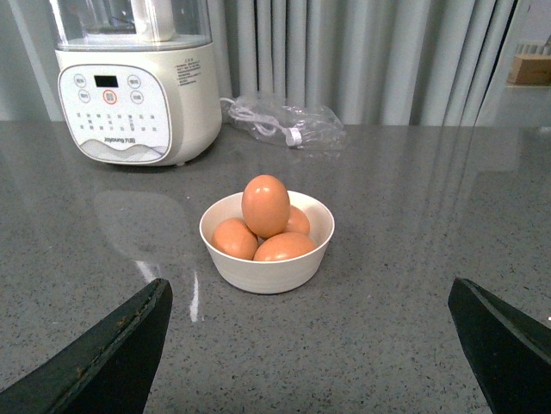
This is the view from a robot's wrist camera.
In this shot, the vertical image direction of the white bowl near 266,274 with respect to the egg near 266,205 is down.
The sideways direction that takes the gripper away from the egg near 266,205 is right.
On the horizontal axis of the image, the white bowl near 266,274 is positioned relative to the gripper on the left.
